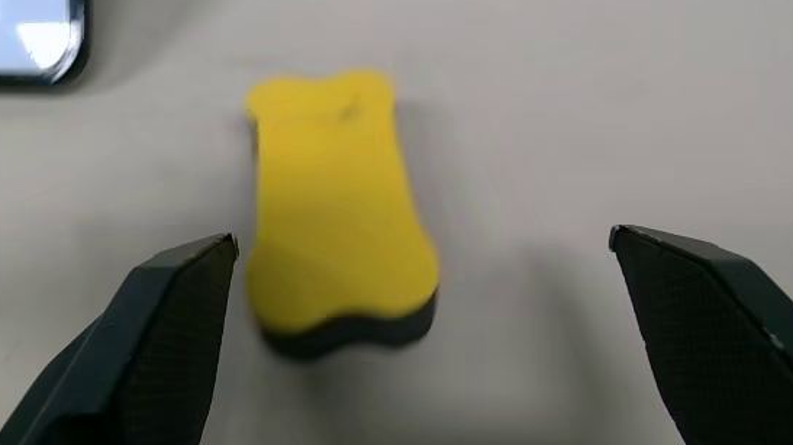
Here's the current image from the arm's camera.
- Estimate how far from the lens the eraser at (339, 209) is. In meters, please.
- Approximately 0.114 meters
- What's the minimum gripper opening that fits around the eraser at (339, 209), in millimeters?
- Approximately 32 millimeters
